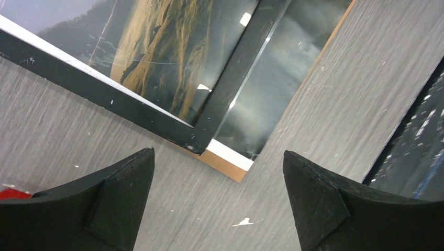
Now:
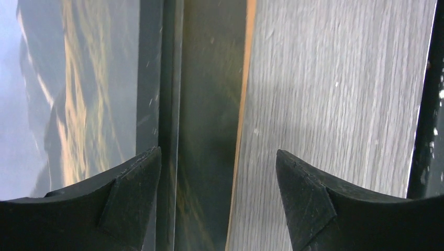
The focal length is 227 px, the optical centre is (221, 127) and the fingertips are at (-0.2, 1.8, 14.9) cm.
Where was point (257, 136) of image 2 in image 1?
[322, 71]
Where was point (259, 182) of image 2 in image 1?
[307, 105]
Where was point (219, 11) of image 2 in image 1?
out of view
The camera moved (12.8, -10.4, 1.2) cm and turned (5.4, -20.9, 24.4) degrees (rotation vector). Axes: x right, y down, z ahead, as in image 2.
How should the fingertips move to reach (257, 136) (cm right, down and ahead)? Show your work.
Match in image 1: (322, 71)
Lens distortion: small
Without the rotation = (322, 71) rotated by (-5.4, 20.9, -24.4) degrees = (399, 18)
Parallax in x = 399 - 257 = 142 px
Pixels from centre = 399 - 221 = 178 px
Depth = (focal length * move right - pixels from centre * move ahead) / parallax = (227 * 12.8 - 178 * 1.2) / 142 = (2905.6 - 213.6) / 142 = 2692 / 142 = 19.0 cm
Right of the camera = (x - centre x) * depth / focal length = (257 - 221) * 19.0 / 227 = 3.0 cm
Down from the camera = (y - centre y) * depth / focal length = (136 - 127) * 19.0 / 227 = 0.8 cm
From the fingertips = (right, down, depth) - fingertips = (3.0, 0.8, 19.0) - (-0.2, 1.8, 14.9) = (3.2, -1.0, 4.1) cm
Between the fingers? no
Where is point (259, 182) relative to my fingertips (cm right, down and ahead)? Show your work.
Match in image 1: (307, 105)
Lens distortion: small
Without the rotation = (307, 105) rotated by (-5.4, 20.9, -24.4) degrees = (400, 63)
Parallax in x = 400 - 259 = 141 px
Pixels from centre = 400 - 221 = 179 px
Depth = (focal length * move right - pixels from centre * move ahead) / parallax = (227 * 12.8 - 179 * 1.2) / 141 = (2905.6 - 214.8) / 141 = 2690.8 / 141 = 19.1 cm
Right of the camera = (x - centre x) * depth / focal length = (259 - 221) * 19.1 / 227 = 3.2 cm
Down from the camera = (y - centre y) * depth / focal length = (182 - 127) * 19.1 / 227 = 4.6 cm
From the fingertips = (right, down, depth) - fingertips = (3.2, 4.6, 19.1) - (-0.2, 1.8, 14.9) = (3.4, 2.8, 4.2) cm
Between the fingers? no
